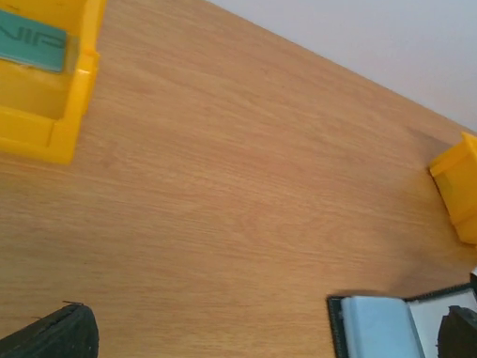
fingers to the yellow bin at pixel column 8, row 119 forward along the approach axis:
15.4 cm.
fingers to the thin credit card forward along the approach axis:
25.6 cm.
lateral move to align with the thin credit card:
Left 22.4 cm.
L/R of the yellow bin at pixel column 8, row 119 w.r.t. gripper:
Left.
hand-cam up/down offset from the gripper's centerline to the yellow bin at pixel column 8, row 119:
Up 1.6 cm.
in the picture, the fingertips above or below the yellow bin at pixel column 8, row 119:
Below.
